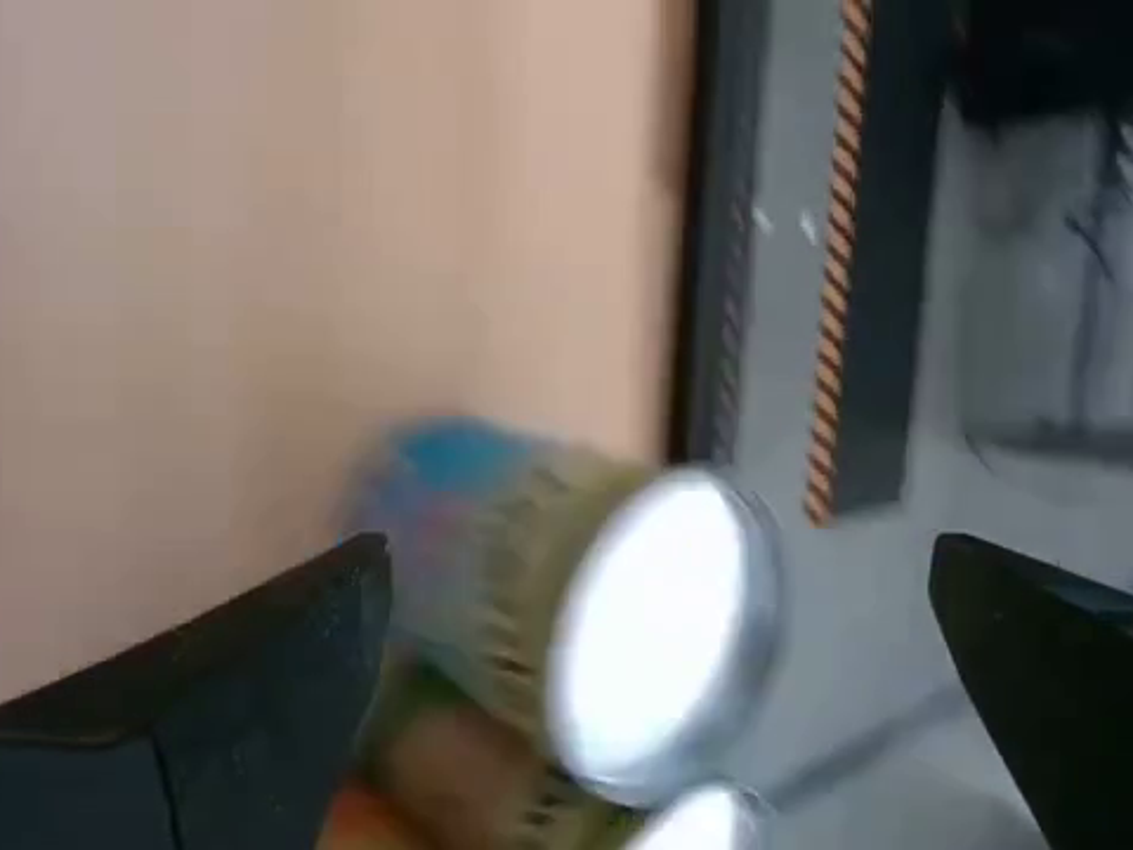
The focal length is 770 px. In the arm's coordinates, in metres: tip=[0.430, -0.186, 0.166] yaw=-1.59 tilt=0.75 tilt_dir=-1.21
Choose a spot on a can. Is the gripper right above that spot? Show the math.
Can: at (588, 570)
Going straight down, the gripper lands at: (342, 462)
Error right in the image ~ 0.006 m
Error up in the image ~ -0.008 m
Image right, in the arm's axes = (cos(yaw), sin(yaw)) = (cos(-1.59), sin(-1.59)) = (-0.019, -1.000)
Image up, in the arm's axes = (-sin(yaw), cos(yaw)) = (1.000, -0.019)
Move = error right * image right + error up * image up = 0.006 * (-0.019, -1.000) + (-0.008) * (1.000, -0.019) = (-0.008, -0.006) m
Target = tip + move = (0.430, -0.186) + (-0.008, -0.006) = (0.422, -0.192) m
Length of the move = sqrt((-0.008)**2 + (-0.006)**2) = 0.010 m
Lined up (within 0.02 m)? 0.010 < 0.02, so yes
